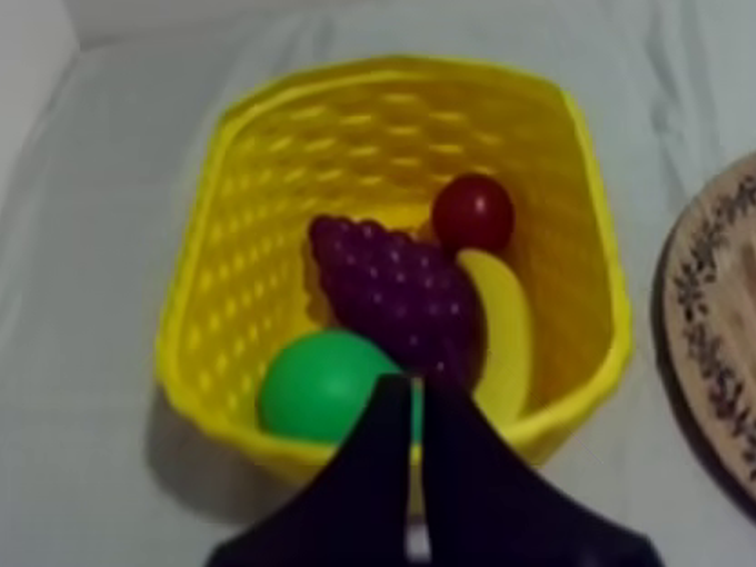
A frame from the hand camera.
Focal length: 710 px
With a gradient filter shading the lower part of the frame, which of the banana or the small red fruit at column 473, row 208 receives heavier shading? the banana
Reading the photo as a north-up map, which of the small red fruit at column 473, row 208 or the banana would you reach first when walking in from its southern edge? the banana
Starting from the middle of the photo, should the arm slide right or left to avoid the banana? left
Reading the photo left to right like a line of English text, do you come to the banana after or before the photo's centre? after
